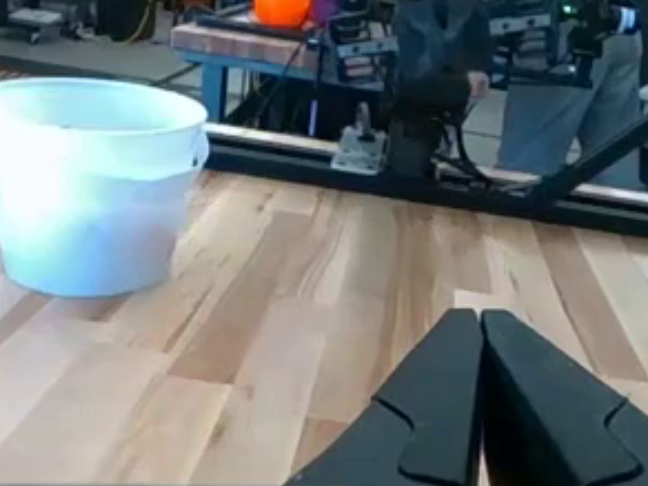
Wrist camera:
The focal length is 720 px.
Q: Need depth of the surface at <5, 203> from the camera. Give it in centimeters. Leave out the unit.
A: 47.4
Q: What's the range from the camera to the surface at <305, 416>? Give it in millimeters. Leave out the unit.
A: 397
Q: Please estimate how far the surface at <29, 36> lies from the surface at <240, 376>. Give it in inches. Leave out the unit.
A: 188.1
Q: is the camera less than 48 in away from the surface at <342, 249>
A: Yes.
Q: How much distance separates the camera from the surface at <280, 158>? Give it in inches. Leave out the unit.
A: 30.8
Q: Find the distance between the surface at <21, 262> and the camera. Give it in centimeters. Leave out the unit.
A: 49.3
